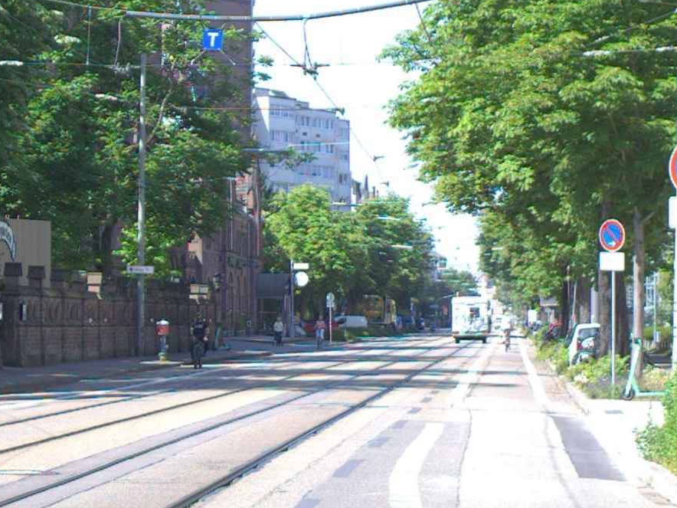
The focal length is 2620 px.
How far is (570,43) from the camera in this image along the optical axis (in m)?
49.2

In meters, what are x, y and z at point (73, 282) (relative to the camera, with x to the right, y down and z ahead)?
(-7.95, 0.84, 78.65)

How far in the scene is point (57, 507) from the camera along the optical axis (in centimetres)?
2025

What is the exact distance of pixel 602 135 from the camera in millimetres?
50255

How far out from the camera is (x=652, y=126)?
163ft

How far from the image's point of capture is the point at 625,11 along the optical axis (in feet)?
167

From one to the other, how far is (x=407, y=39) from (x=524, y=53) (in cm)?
1150

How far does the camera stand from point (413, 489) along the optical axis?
74.0 ft

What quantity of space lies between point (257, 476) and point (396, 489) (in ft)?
7.28

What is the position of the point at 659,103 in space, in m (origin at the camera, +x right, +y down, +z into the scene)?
(6.20, -2.89, 51.12)

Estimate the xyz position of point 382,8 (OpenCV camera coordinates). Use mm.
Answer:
(716, -3973, 42875)

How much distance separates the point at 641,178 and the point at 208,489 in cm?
2933

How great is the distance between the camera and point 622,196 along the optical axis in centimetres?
5898

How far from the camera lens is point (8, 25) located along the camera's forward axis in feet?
233

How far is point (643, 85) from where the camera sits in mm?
49054

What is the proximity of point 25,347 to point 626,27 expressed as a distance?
24.3 meters

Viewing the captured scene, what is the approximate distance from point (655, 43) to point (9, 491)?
3009 cm
